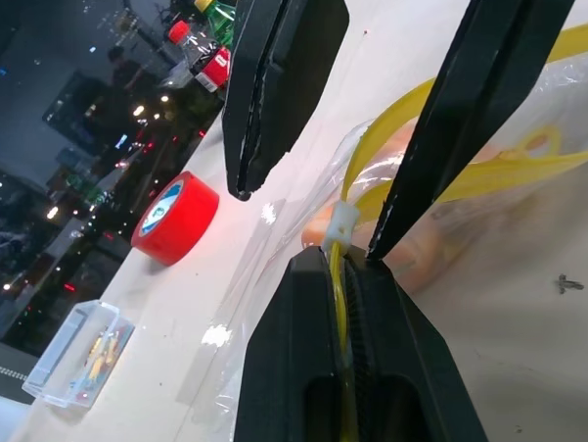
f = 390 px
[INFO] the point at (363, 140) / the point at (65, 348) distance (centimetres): 47
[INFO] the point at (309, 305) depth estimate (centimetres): 7
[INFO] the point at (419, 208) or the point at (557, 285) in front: point at (419, 208)
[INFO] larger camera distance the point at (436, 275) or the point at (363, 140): point at (436, 275)
